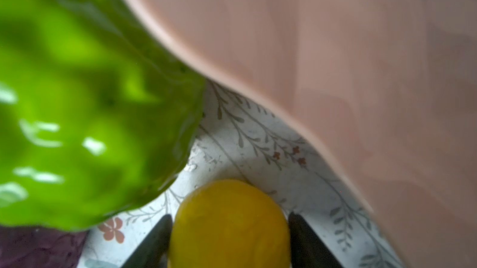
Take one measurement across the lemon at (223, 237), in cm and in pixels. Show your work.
Actual span ≈ 4.7 cm
Opposite edges: (171, 237), (289, 237)
Apparent span = 289 - 171 = 118 px
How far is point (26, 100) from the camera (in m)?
0.037
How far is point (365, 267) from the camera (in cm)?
11.2
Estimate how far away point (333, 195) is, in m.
0.106
